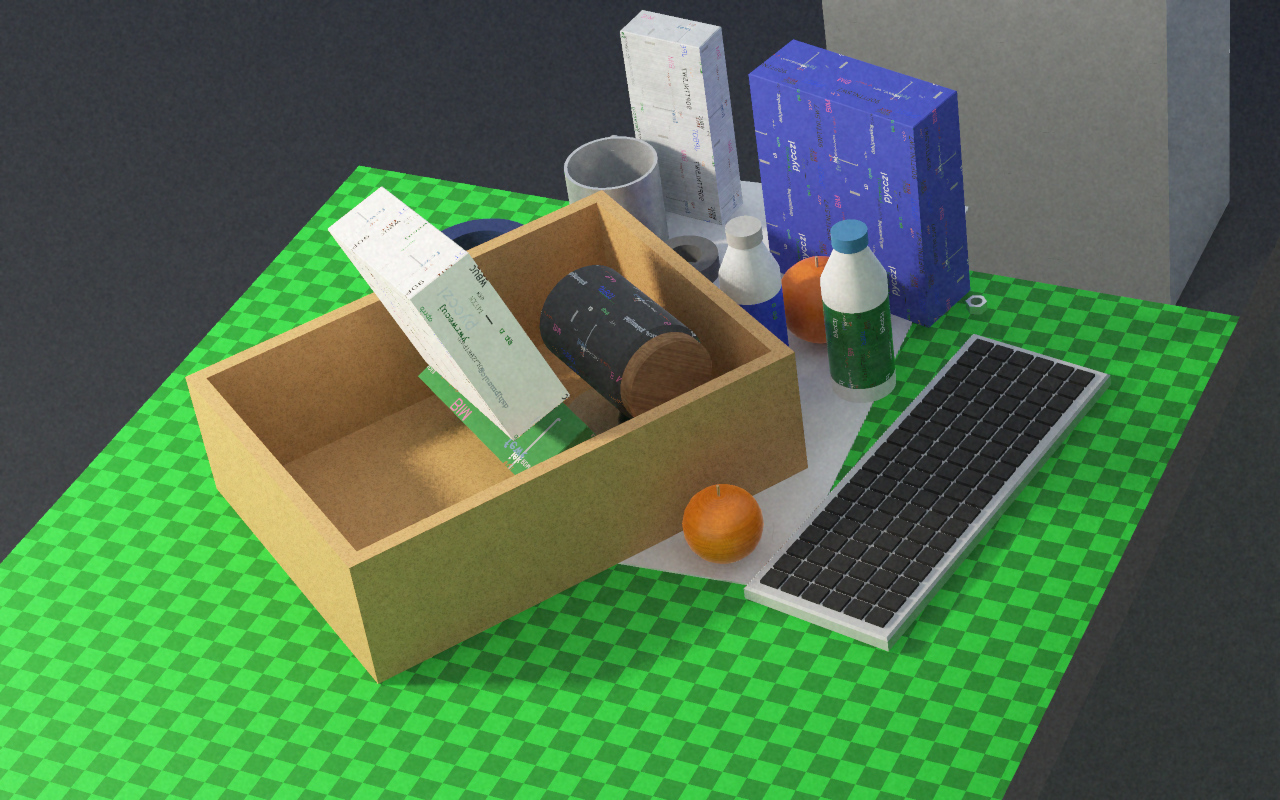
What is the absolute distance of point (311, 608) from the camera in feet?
7.54

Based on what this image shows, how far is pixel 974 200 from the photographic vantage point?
3.92 meters

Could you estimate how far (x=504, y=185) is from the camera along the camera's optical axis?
434.2cm

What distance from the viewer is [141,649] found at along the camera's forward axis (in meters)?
2.29

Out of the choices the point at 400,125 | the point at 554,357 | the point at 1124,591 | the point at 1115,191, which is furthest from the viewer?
the point at 400,125

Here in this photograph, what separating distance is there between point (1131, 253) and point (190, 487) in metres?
1.77

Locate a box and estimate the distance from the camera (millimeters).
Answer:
[864,171], 2422 millimeters

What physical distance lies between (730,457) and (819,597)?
0.15m

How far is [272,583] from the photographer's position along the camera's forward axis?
2329mm

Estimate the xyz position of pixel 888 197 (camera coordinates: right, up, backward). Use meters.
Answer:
(0.208, 0.170, -2.420)

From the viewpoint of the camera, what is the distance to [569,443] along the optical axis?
228.3cm

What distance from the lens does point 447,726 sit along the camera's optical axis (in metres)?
2.17

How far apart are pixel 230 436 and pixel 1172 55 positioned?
5.741 ft

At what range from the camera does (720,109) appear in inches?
101.63

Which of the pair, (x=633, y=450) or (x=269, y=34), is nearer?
(x=633, y=450)

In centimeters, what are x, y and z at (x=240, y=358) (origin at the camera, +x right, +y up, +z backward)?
(-32.8, 3.4, -236.8)

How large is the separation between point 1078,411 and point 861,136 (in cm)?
29.1

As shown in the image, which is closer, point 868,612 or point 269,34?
point 868,612
